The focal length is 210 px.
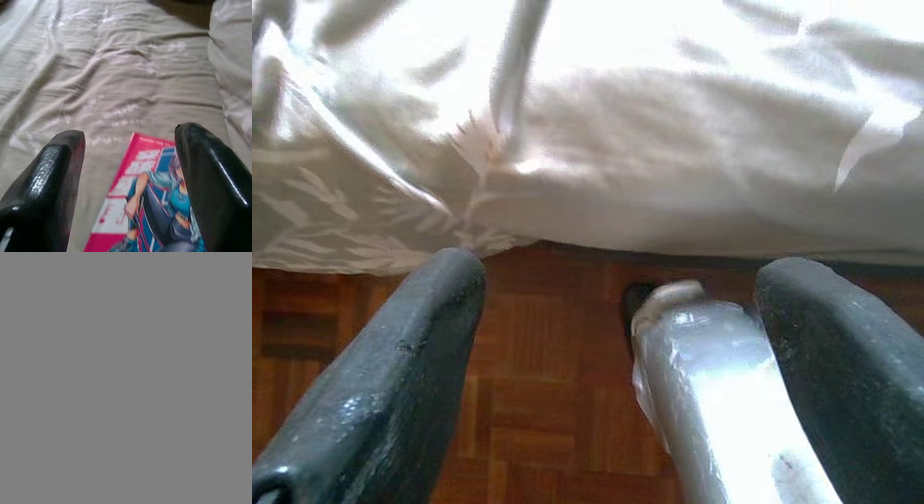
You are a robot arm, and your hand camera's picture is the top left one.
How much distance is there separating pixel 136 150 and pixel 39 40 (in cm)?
42.8

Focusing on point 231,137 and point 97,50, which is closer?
point 231,137

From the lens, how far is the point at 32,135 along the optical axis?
14.73 inches

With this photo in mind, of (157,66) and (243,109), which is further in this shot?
(157,66)

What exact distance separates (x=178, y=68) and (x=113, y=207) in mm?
318

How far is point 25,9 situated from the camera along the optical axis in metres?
0.653

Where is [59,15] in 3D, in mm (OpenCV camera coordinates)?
(-197, -328, 617)

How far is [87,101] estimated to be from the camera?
419mm

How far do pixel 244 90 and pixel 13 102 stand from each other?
0.423 m

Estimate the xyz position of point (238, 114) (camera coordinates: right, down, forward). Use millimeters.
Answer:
(162, -17, 303)

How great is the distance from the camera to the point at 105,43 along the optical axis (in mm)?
527

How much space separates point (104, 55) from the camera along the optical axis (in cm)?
50.1

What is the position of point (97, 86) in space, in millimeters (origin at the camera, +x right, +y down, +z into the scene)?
(-62, -82, 442)

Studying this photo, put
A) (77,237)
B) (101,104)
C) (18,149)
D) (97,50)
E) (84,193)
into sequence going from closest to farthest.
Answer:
(77,237) → (84,193) → (18,149) → (101,104) → (97,50)

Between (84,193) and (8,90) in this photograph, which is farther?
(8,90)

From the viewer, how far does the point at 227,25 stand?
396 mm

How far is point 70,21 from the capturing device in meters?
0.597

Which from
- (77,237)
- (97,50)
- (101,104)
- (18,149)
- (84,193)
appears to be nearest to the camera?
(77,237)

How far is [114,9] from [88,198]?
1.792 ft

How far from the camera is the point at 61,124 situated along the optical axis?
0.386 meters

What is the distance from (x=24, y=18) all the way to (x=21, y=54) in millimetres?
177

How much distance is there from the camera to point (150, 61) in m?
0.475

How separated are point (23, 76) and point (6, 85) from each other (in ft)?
0.134
